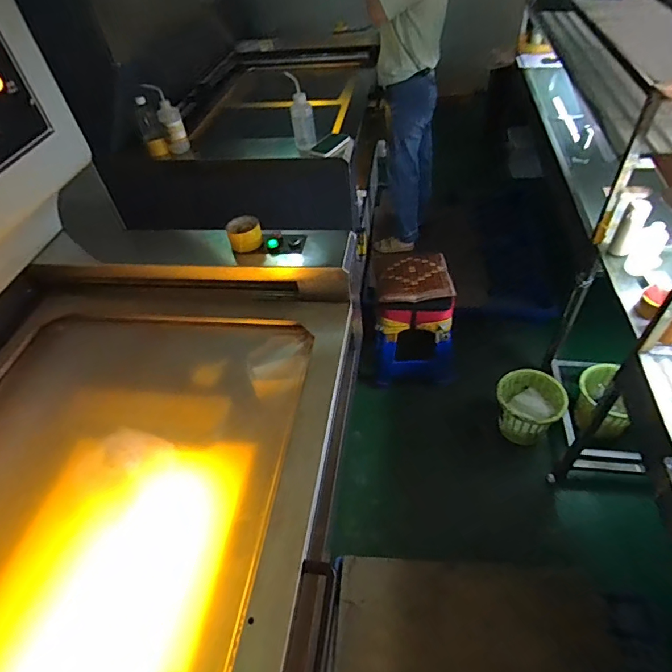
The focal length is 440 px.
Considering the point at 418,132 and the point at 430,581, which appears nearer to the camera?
the point at 430,581

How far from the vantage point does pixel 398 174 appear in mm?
2431

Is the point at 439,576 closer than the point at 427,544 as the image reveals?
Yes

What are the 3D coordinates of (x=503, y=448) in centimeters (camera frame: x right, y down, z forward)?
(70.6, 47.5, 184.1)

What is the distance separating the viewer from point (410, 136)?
7.487 feet

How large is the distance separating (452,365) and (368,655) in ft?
3.71

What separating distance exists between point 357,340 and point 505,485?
3.124 ft

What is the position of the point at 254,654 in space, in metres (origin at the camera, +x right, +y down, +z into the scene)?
(-0.118, 0.465, 0.644)

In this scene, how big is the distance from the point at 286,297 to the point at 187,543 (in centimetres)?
63.1

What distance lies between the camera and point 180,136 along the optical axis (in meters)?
1.64

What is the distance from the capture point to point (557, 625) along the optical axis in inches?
54.45

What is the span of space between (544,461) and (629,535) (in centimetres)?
37.3

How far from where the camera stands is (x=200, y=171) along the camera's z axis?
5.693 ft

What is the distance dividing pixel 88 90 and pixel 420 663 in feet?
7.02

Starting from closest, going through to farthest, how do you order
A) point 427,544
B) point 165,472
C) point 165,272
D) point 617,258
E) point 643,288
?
point 165,472 → point 165,272 → point 643,288 → point 617,258 → point 427,544

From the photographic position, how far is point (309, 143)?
1.54 m

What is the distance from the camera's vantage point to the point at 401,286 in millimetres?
1840

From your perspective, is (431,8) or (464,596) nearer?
(464,596)

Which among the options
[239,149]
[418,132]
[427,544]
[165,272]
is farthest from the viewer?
[239,149]

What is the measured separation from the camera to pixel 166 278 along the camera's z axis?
123.5 centimetres

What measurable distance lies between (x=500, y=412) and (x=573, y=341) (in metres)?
0.47

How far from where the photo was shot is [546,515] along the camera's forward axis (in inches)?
65.08

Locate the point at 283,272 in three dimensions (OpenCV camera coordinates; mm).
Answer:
(-134, -162, 1138)
